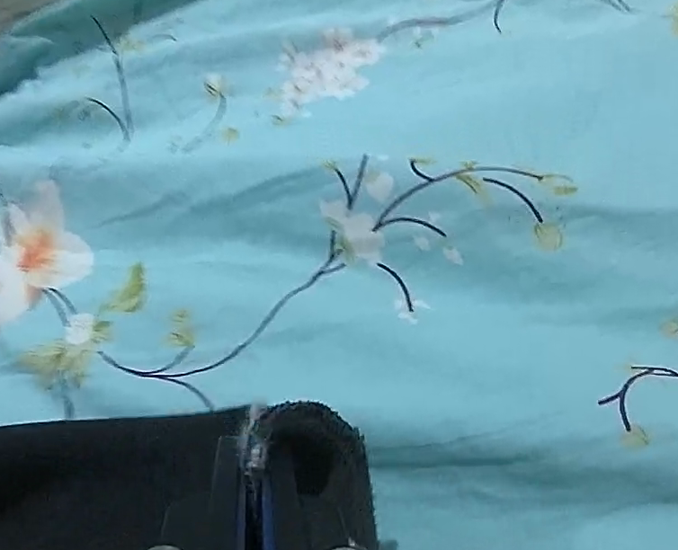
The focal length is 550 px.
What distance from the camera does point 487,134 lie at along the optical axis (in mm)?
246

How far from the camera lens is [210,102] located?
34.1 cm

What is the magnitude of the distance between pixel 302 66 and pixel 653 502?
30.4 cm

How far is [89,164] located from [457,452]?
257 mm

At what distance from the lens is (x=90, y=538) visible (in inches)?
5.89

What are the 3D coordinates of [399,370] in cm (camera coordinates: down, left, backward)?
(3.1, -2.0, -17.9)

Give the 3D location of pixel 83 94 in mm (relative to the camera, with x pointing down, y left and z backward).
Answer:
(-134, 179, -355)

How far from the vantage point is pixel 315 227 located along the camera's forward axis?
0.737ft

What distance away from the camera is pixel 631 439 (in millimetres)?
138

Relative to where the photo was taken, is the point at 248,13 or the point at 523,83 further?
the point at 248,13

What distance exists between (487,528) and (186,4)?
15.60 inches

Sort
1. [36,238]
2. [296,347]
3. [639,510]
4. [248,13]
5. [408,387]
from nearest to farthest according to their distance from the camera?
1. [639,510]
2. [408,387]
3. [296,347]
4. [36,238]
5. [248,13]

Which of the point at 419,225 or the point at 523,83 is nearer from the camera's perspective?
the point at 419,225

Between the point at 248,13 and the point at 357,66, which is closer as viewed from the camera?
the point at 357,66

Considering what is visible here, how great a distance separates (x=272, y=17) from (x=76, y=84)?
0.498ft

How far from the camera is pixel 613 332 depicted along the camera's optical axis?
160mm

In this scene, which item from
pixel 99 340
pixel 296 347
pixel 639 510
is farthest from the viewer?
pixel 99 340

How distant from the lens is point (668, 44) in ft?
0.817

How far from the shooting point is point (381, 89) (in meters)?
0.299

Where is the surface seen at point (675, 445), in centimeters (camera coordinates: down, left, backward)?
(4.5, -9.8, -13.2)

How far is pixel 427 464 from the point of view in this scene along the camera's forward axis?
0.159 m

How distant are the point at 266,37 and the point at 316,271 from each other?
20.7cm

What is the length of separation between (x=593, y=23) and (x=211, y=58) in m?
0.246
